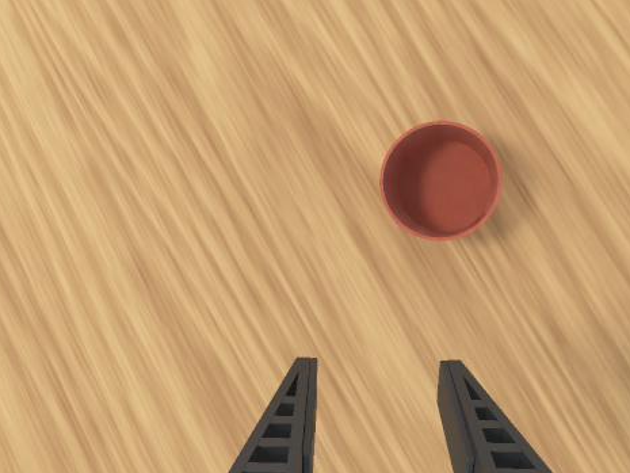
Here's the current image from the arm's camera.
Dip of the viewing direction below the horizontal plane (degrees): 75
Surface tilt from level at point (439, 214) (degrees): 0
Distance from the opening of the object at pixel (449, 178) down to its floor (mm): 33
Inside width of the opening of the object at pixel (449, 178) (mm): 47
